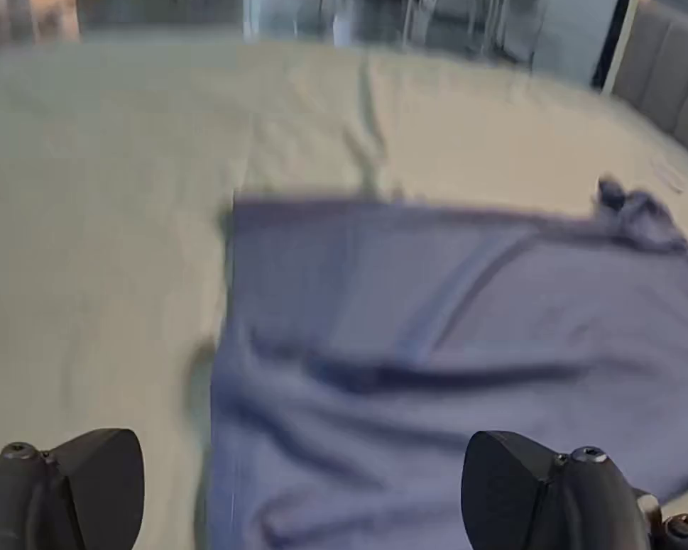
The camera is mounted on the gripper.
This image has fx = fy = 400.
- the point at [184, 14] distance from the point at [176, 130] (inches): 165.7
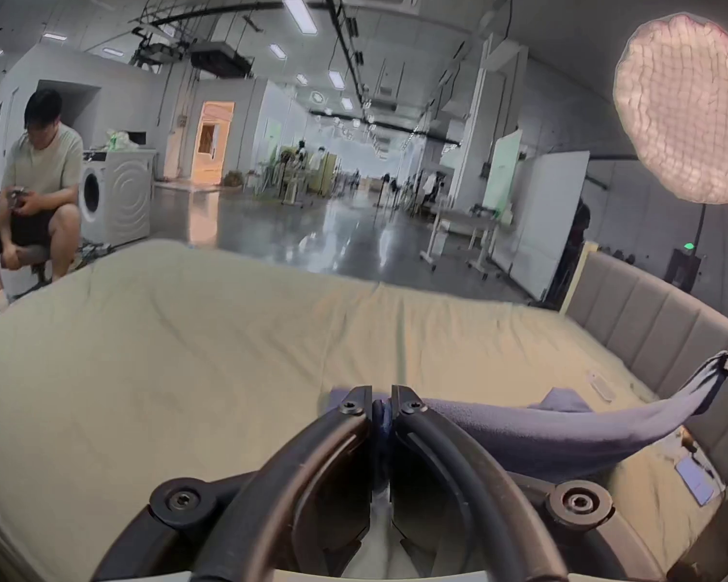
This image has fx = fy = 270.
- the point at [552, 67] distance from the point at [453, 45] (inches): 103.3
